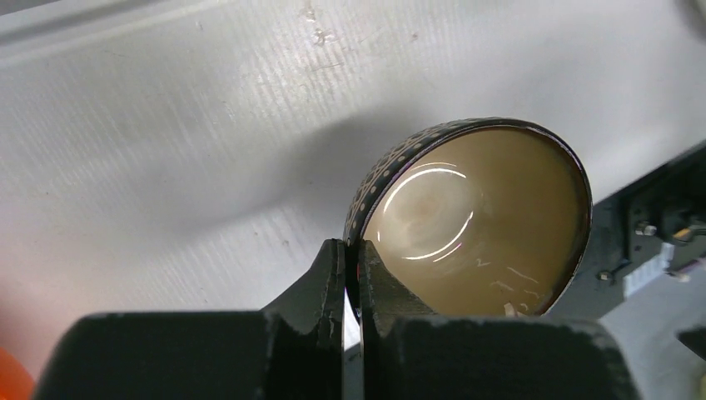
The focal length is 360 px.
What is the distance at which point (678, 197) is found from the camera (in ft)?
1.046

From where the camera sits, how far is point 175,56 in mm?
157

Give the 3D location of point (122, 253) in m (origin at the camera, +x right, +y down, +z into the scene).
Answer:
(-0.110, 0.027, 0.170)

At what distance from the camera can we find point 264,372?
3.0 cm

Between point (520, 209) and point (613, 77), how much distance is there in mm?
173

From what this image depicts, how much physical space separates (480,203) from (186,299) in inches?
6.49

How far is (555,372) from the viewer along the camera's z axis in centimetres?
2.7

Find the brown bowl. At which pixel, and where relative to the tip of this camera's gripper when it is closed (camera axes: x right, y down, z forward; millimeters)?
(475, 224), offset (70, -4, 43)

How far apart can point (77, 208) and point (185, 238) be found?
1.84 inches

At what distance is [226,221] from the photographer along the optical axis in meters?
0.184

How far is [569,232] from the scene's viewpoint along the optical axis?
0.543 ft

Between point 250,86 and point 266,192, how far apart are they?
0.176 feet

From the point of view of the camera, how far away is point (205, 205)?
179mm

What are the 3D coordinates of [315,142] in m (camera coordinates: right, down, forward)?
(-0.019, -0.030, 0.191)

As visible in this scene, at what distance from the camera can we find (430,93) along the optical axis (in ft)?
0.686

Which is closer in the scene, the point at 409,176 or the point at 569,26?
the point at 409,176

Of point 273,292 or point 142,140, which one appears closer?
point 142,140

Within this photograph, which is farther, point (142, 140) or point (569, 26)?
point (569, 26)
